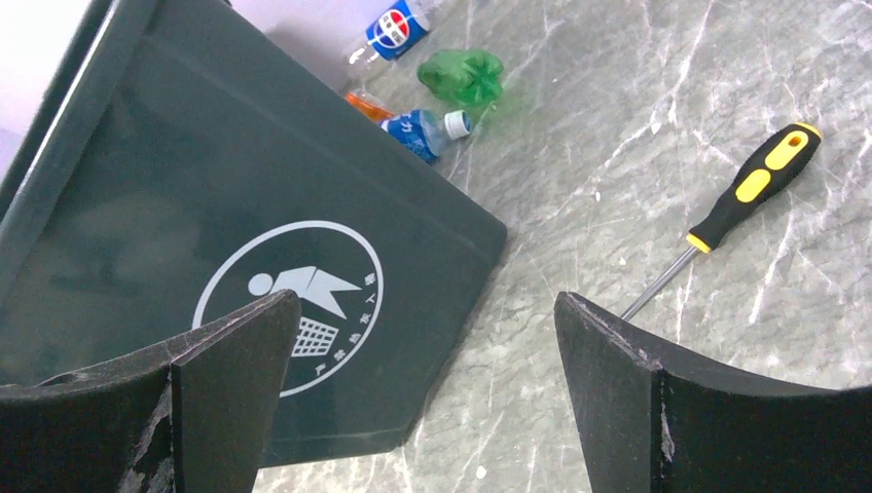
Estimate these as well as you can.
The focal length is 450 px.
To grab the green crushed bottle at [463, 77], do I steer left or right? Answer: right
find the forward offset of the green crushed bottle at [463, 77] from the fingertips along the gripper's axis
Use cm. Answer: around 35.9 cm
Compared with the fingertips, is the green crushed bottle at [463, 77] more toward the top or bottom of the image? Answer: top
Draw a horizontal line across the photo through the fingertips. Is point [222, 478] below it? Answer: yes
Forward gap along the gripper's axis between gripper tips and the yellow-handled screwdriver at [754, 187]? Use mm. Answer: around 141 mm
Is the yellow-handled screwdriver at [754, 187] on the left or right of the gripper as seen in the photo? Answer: right
